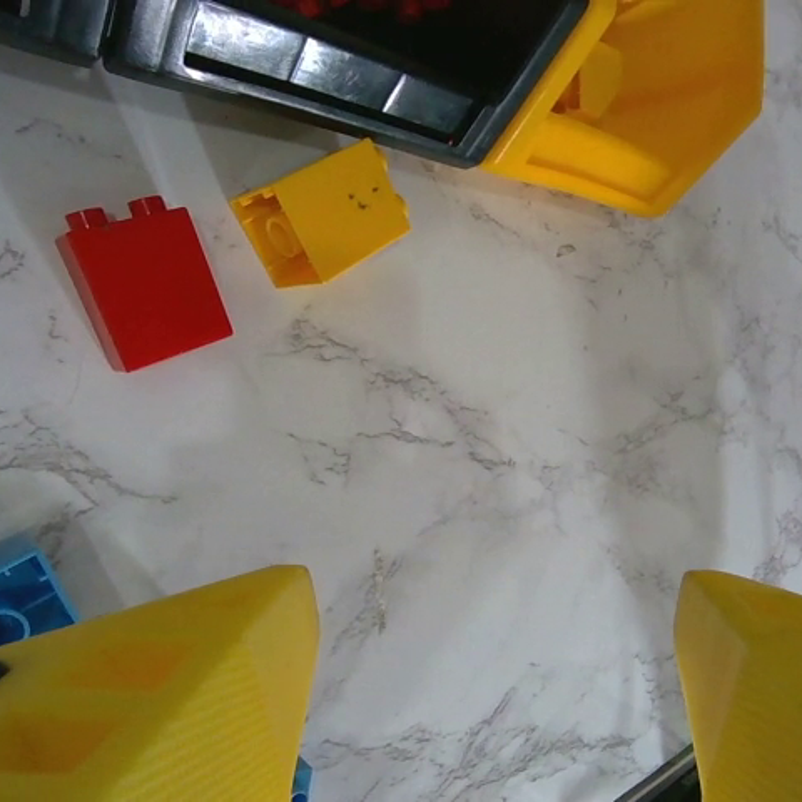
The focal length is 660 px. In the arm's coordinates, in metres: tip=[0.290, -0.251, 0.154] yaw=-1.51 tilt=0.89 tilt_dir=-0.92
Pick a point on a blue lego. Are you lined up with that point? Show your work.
Blue lego: at (0, 610)
Going straight down, the gripper lands at: (159, 472)
Error right in the picture ≈ -0.043 m
Error up in the picture ≈ -0.025 m
Picture right, in the arm's axes = (cos(yaw), sin(yaw)) = (cos(-1.51), sin(-1.51)) = (0.061, -0.998)
Picture up, in the arm's axes = (-sin(yaw), cos(yaw)) = (0.998, 0.061)
Move = error right × picture right + error up × picture up = -0.043 × (0.061, -0.998) + (-0.025) × (0.998, 0.061) = (-0.028, 0.041) m
Goal = tip + move = (0.290, -0.251) + (-0.028, 0.041) = (0.262, -0.210) m
Distance to move = √((-0.028)² + 0.041²) = 0.050 m
Lined up (within 0.02 m)? 0.050 ≥ 0.02, so no
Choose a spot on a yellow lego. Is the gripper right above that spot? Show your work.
Yellow lego: at (319, 214)
Going straight down, the gripper lands at: (159, 472)
Error right in the picture ≈ 0.036 m
Error up in the picture ≈ 0.077 m
Picture right, in the arm's axes = (cos(yaw), sin(yaw)) = (cos(-1.51), sin(-1.51)) = (0.061, -0.998)
Picture up, in the arm's axes = (-sin(yaw), cos(yaw)) = (0.998, 0.061)
Move = error right × picture right + error up × picture up = 0.036 × (0.061, -0.998) + 0.077 × (0.998, 0.061) = (0.079, -0.031) m
Goal = tip + move = (0.290, -0.251) + (0.079, -0.031) = (0.369, -0.282) m
Distance to move = √(0.079² + (-0.031)²) = 0.085 m
Lined up (within 0.02 m)? 0.085 ≥ 0.02, so no
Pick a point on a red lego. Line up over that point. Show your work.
Red lego: at (142, 283)
Going straight down, the gripper lands at: (159, 472)
Error right in the picture ≈ -0.008 m
Error up in the picture ≈ 0.055 m
Picture right, in the arm's axes = (cos(yaw), sin(yaw)) = (cos(-1.51), sin(-1.51)) = (0.061, -0.998)
Picture up, in the arm's axes = (-sin(yaw), cos(yaw)) = (0.998, 0.061)
Move = error right × picture right + error up × picture up = -0.008 × (0.061, -0.998) + 0.055 × (0.998, 0.061) = (0.054, 0.011) m
Goal = tip + move = (0.290, -0.251) + (0.054, 0.011) = (0.344, -0.240) m
Distance to move = √(0.054² + 0.011²) = 0.055 m
Already lined up (within 0.02 m)? 0.055 ≥ 0.02, so no
